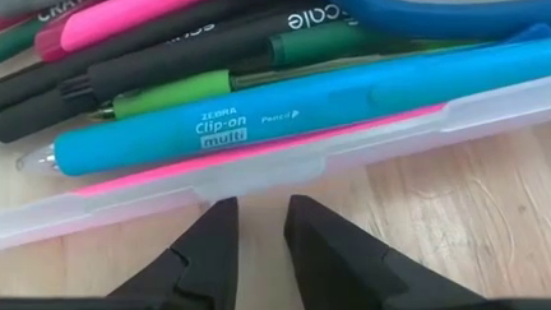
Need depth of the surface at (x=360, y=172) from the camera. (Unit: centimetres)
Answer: About 11.9 cm.
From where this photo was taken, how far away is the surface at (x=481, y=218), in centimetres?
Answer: About 11.7 cm.
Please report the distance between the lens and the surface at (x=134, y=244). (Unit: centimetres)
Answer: About 11.5 cm.
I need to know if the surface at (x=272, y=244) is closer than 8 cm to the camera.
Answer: No.
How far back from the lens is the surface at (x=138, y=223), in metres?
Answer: About 0.117 m.
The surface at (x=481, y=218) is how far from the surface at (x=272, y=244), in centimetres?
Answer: About 5.6 cm.
